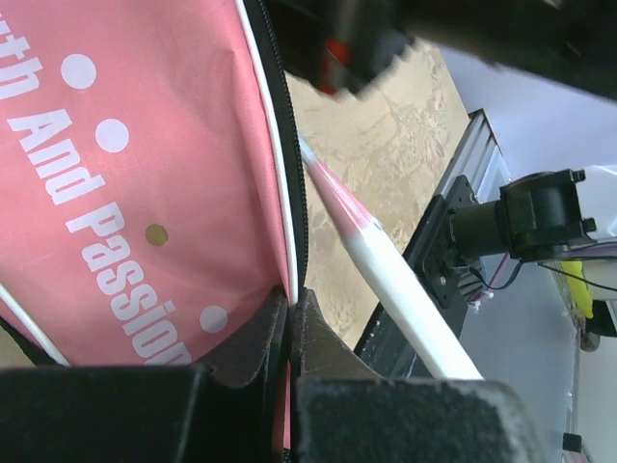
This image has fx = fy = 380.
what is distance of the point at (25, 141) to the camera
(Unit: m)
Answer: Roughly 0.116 m.
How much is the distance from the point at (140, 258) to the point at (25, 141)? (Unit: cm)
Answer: Roughly 5.0 cm.
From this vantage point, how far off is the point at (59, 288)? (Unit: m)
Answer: Roughly 0.122 m.
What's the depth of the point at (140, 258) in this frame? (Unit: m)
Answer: Roughly 0.129 m.
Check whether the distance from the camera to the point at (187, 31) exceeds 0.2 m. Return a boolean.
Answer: False
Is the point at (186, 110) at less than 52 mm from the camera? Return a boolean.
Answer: False
